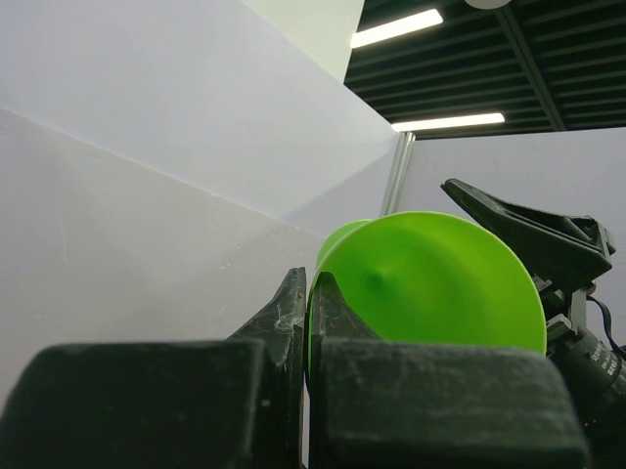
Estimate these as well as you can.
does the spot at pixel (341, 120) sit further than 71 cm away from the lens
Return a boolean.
true
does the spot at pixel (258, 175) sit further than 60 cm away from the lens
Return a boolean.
true
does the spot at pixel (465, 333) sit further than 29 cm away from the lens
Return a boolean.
false
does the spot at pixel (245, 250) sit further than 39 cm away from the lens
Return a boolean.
true
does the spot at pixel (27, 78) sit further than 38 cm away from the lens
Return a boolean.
true
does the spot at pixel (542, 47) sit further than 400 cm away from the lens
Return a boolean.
false
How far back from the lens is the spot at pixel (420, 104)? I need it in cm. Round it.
about 299 cm
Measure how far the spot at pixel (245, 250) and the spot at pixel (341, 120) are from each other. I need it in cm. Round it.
about 39 cm
